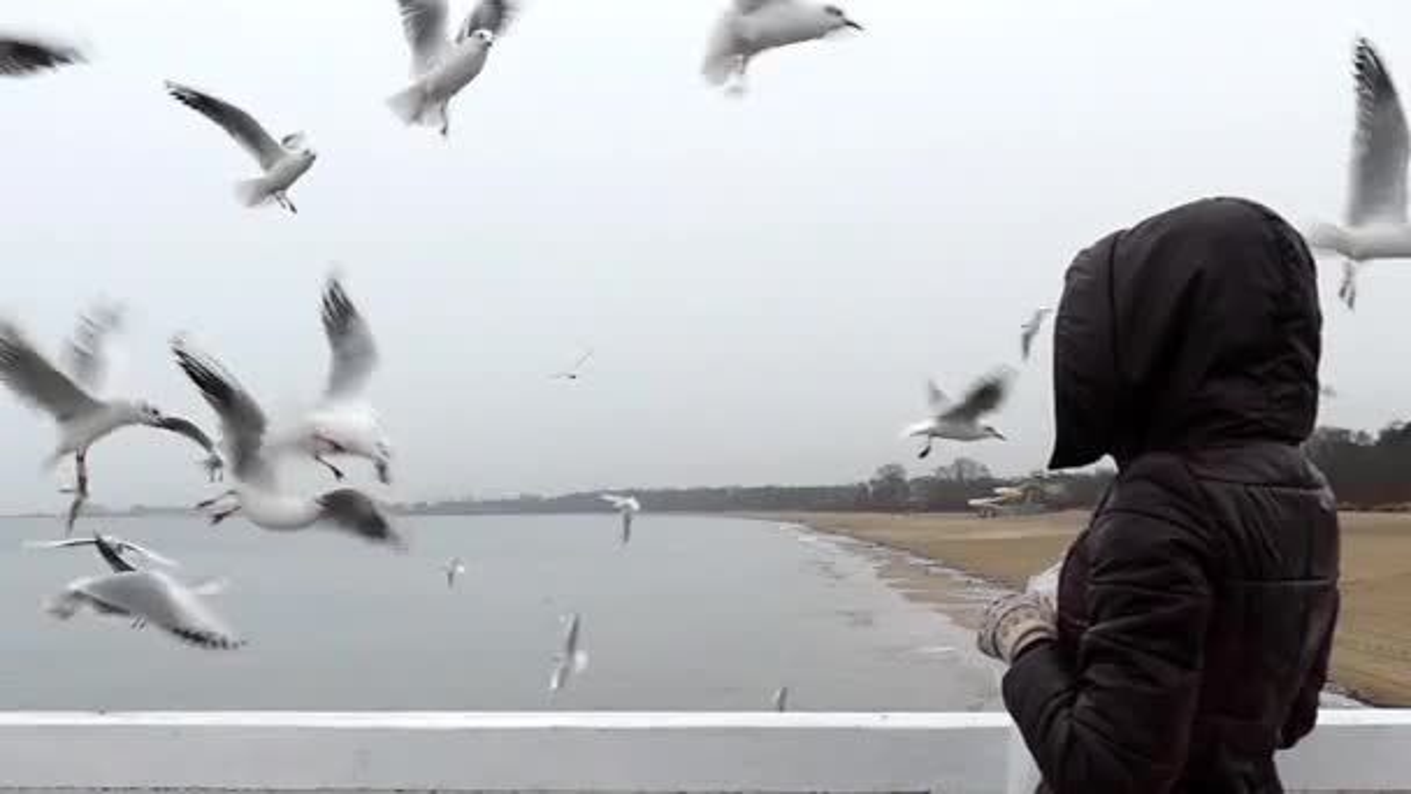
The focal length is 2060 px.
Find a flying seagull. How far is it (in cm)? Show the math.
Pixel: (261, 467)
Edges: (172, 351), (402, 546)
Size in the image = sqrt((402 - 172)^2 + (546 - 351)^2) = 302 px
Physical size: about 60.0 cm
Distance from the camera = focal length * physical size / size in the image = 2060 * 60.0 / 302 = 409.3 cm
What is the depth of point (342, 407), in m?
4.224
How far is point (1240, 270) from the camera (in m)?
2.805
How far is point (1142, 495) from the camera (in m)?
2.795
